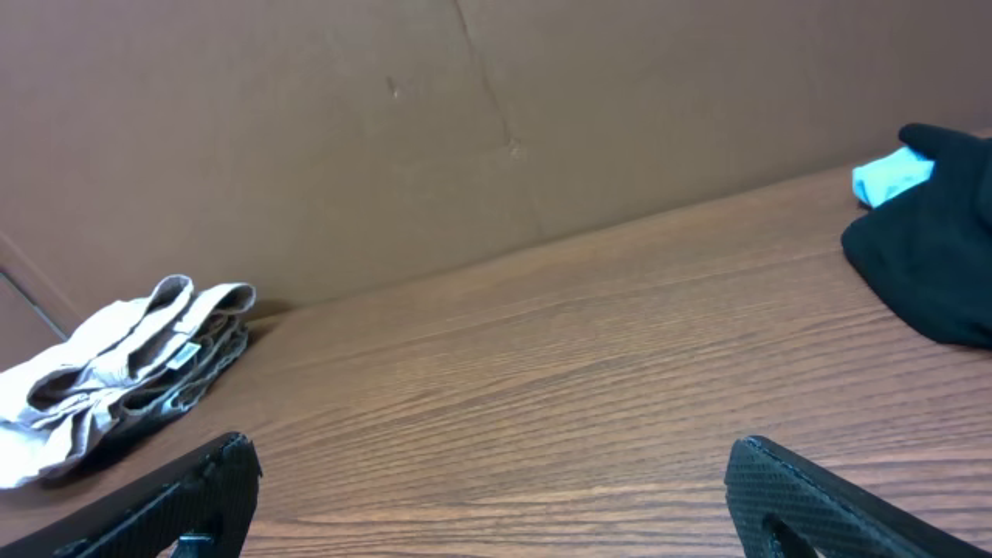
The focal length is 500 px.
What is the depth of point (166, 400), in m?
0.57
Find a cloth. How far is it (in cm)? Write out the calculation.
Pixel: (890, 175)
Edge pixels: (854, 194), (923, 155)
Span in pixels = sqrt((923 - 854)^2 + (194 - 155)^2) = 79 px
Real span ≈ 6.7 cm
Distance = focal length * real span / span in pixels = 500 * 6.7 / 79 = 42.4 cm
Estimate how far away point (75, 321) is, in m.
0.87
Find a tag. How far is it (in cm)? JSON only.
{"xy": [191, 347], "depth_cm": 60.3}
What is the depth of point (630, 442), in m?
0.32
